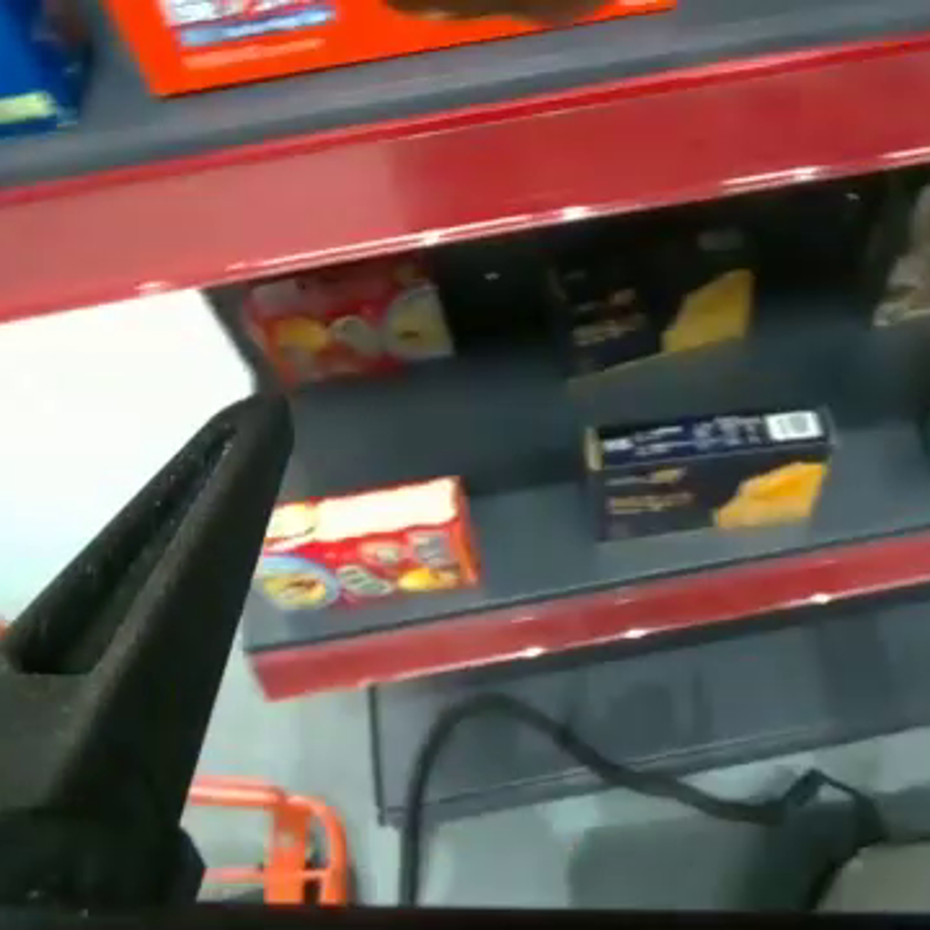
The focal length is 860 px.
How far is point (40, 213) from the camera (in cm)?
25.9
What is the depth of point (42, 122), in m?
0.26
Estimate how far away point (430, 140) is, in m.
0.26
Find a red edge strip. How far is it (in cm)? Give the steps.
Position in the image: (734, 127)
Edges: (551, 98), (572, 217)
Apparent span = √((572 − 551)² + (217 − 98)²) = 121 px
True span ≈ 3.7 cm
Depth = focal length × true span ÷ apparent span = 860 × 3.7 ÷ 121 = 26.3 cm
